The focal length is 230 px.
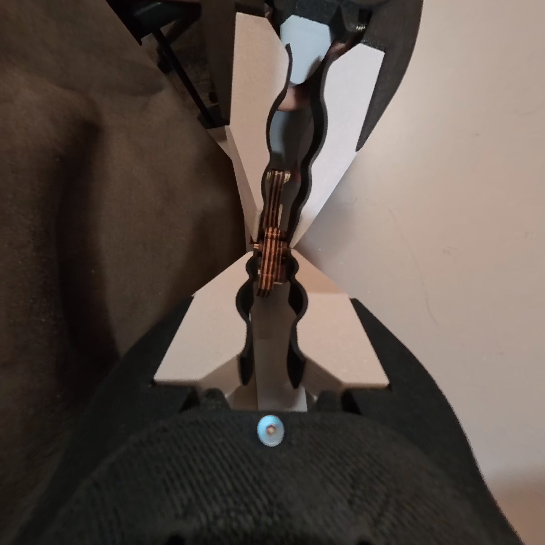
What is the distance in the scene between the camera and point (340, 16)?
98 millimetres

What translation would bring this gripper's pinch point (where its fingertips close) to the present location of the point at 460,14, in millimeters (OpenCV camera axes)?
(148, -188, 27)

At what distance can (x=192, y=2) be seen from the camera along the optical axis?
20.4 cm

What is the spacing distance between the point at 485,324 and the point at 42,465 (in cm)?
24.8

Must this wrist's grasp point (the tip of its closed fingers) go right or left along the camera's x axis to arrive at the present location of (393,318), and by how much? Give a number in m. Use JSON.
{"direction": "right", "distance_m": 0.082}

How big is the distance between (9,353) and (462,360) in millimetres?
235

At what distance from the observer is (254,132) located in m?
0.113

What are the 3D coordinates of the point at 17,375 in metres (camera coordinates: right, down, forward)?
(-0.108, 0.043, 0.097)

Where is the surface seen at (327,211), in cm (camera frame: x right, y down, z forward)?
(4.3, -4.7, 17.7)

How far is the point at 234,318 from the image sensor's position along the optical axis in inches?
3.30

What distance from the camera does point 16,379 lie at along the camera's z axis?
0.096 m

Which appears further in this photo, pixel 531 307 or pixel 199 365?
pixel 531 307

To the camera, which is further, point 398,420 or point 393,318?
point 393,318

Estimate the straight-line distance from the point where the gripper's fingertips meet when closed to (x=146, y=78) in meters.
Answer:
0.171

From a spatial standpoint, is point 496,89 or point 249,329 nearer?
point 249,329

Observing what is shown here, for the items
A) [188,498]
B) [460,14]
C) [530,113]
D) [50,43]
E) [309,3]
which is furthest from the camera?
[460,14]

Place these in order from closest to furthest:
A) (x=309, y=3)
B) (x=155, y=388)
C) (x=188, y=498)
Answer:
(x=188, y=498) < (x=155, y=388) < (x=309, y=3)

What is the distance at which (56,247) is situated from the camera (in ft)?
0.396

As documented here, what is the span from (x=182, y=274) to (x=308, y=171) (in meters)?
0.119

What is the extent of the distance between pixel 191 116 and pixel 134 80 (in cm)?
4.5

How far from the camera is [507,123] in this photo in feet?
0.526

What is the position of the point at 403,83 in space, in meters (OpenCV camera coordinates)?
(0.103, -0.150, 0.181)

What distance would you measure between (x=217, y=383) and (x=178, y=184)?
0.167m

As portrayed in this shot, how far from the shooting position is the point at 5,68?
0.111 metres

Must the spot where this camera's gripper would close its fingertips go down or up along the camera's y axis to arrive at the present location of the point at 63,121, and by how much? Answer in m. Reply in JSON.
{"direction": "up", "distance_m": 0.073}

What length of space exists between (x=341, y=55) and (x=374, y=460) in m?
0.146

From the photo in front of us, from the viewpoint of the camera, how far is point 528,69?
6.41 inches
